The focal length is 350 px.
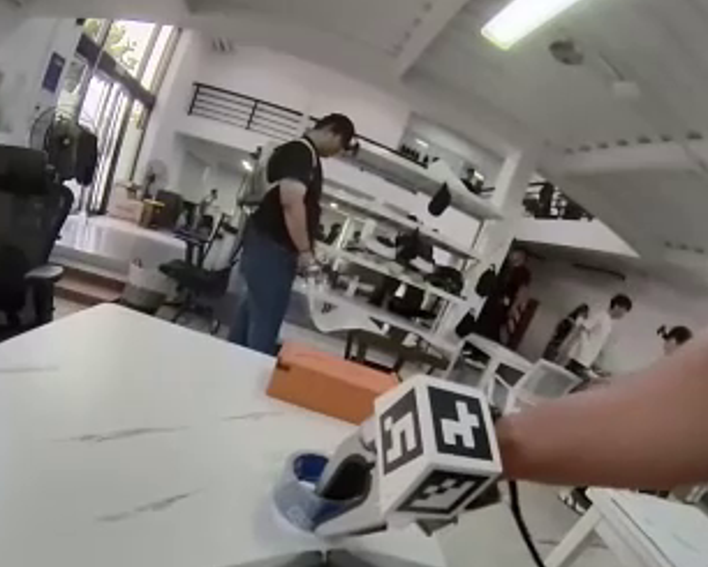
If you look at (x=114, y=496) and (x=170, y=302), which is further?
(x=170, y=302)

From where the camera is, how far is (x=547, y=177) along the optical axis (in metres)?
3.570

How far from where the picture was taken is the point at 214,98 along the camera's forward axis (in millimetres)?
6077

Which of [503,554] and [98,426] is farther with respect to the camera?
[503,554]

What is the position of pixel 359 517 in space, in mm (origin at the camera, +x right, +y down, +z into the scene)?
(9, 195, 251)

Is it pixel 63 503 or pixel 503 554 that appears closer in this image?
pixel 63 503

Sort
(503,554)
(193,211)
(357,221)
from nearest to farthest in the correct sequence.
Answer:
(503,554)
(357,221)
(193,211)

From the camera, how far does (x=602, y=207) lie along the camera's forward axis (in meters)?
3.699

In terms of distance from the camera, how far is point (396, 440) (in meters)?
0.224

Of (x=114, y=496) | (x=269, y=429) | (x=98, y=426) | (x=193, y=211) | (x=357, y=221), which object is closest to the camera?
(x=114, y=496)

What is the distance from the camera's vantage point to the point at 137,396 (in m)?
0.418

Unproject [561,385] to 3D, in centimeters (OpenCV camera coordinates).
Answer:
(159.6, 69.1, 242.6)

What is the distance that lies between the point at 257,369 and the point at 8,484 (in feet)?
1.646

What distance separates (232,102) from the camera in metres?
6.138

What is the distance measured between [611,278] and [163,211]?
7322 millimetres

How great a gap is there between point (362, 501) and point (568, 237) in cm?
588.0

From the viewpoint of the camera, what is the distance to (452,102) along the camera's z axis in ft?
10.959

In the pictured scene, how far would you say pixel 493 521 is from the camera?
5.464 feet

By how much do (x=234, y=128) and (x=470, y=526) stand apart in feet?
22.531

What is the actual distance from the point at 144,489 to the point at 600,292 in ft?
20.692

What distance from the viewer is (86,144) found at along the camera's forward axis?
13.002 ft

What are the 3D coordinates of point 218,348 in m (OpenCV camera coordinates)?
(-0.288, 0.130, 0.702)

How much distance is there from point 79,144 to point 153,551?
5399 millimetres
